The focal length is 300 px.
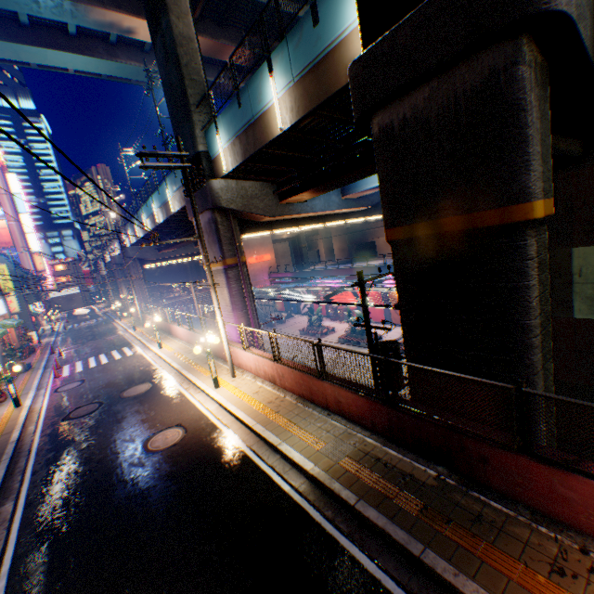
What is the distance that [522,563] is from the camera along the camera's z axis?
4332mm

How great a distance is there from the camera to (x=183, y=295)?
5047 cm

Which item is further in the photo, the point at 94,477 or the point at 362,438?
the point at 94,477

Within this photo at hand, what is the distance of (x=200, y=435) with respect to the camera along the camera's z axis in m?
9.47

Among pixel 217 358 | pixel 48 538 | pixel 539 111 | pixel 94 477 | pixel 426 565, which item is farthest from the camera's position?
pixel 217 358

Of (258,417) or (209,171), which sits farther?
(209,171)

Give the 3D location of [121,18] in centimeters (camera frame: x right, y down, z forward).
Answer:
(-1248, -1979, 2108)

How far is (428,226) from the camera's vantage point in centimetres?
689

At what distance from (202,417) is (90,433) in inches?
169

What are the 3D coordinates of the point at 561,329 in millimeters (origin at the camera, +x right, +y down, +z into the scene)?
(11676, 1416, 13133)

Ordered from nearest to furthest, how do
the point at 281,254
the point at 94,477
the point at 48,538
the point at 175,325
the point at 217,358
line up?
the point at 48,538, the point at 94,477, the point at 217,358, the point at 175,325, the point at 281,254

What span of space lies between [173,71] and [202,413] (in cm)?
1704

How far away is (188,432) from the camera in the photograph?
32.0ft

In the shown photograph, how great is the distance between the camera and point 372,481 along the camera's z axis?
625 centimetres

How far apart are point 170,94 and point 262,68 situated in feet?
27.6

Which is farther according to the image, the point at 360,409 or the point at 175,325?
the point at 175,325

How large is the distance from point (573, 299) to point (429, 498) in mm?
12100

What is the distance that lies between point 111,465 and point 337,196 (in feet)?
62.2

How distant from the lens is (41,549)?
635 centimetres

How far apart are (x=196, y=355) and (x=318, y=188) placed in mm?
11633

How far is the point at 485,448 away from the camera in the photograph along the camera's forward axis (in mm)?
5438

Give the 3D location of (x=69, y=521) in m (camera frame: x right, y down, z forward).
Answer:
(-5.37, 5.28, 7.00)

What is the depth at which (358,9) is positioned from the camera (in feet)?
22.9
